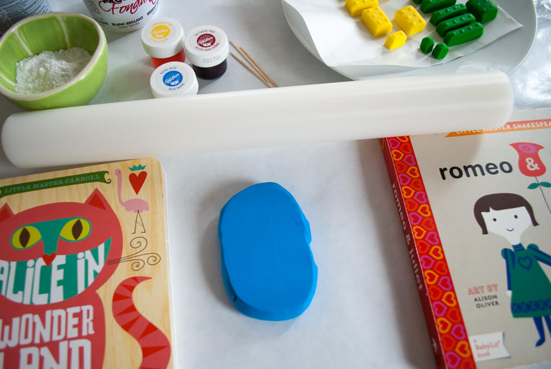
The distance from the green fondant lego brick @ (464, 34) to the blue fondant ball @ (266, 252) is 25 centimeters.
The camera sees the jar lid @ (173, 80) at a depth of 38 centimeters.
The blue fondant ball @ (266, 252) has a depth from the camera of 35 centimeters.
